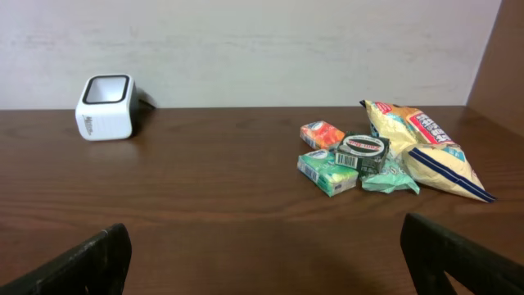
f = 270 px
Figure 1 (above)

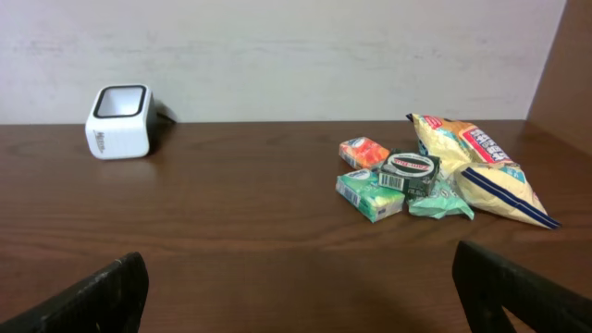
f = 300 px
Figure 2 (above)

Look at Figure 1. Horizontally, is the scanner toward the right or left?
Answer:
left
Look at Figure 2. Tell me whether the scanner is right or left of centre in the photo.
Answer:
left
